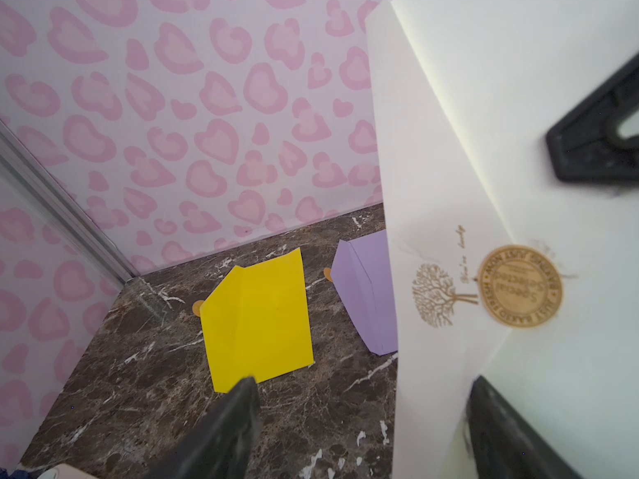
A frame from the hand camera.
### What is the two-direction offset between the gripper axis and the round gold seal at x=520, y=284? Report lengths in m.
The gripper should go 0.048 m right and 0.038 m up.

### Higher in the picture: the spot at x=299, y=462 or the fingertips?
The fingertips are higher in the picture.

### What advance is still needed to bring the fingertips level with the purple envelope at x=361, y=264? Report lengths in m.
Approx. 0.332 m.

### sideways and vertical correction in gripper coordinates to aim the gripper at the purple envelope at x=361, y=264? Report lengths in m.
Aligning the claw with the purple envelope at x=361, y=264 in the tool frame takes 0.003 m right and 0.166 m down.

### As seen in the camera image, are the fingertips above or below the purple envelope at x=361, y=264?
In the camera image, the fingertips are below the purple envelope at x=361, y=264.

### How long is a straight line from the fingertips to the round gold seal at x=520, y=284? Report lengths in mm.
Looks like 61 mm.

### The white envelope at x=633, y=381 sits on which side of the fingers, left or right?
Looks like right.

